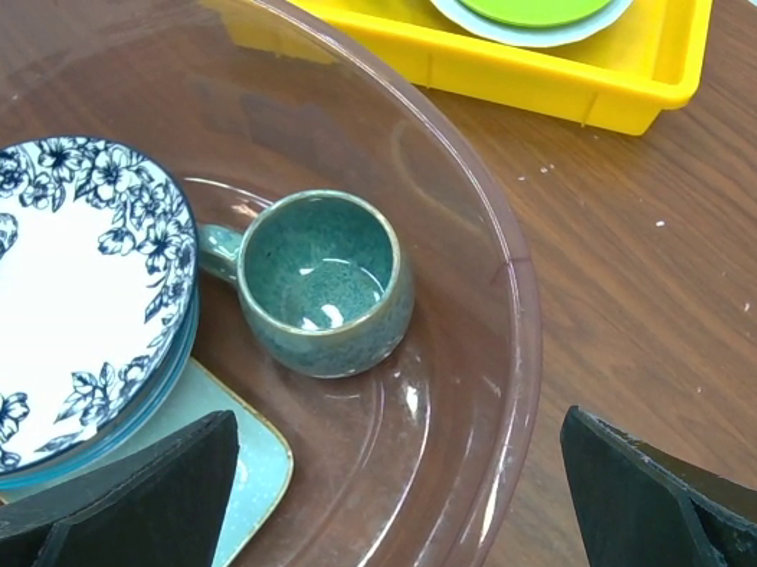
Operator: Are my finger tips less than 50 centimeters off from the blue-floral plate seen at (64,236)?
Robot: Yes.
